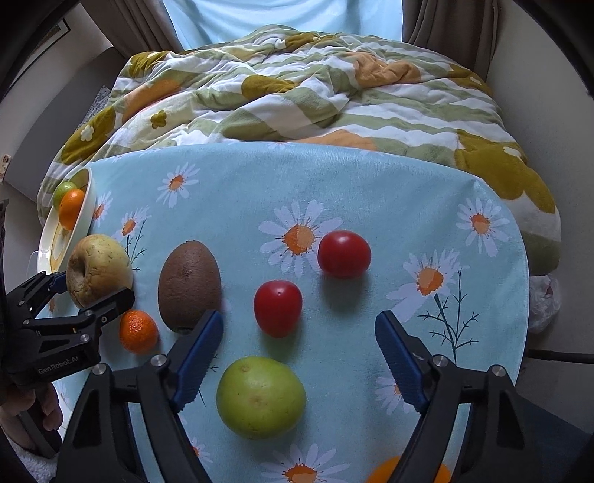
less depth (the light blue daisy cloth at pixel (448, 260) vs the green apple at pixel (260, 396)) ... the green apple
the cherry tomato at pixel (277, 301) width ... 2.8 cm
the cherry tomato at pixel (277, 301) distance to camera ... 12.9 cm
the kiwi at pixel (188, 291) depth value ... 12.9 cm
